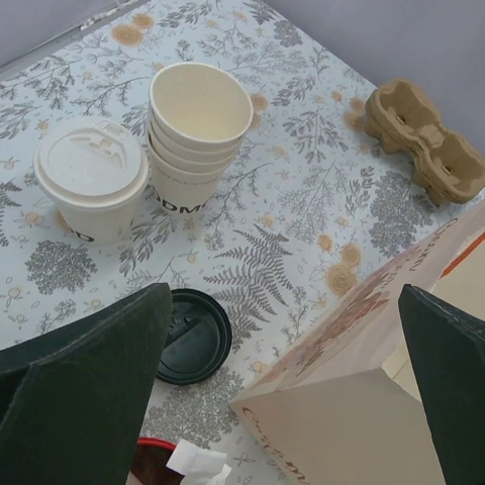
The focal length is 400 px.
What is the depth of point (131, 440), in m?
0.115
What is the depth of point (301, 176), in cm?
55.2
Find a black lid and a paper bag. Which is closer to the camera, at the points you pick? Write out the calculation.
Black lid: at (199, 335), depth ≈ 39.9 cm
Paper bag: at (335, 411), depth ≈ 23.0 cm
Comparison: 23.0 < 39.9
Closer: paper bag
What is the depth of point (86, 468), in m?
0.089
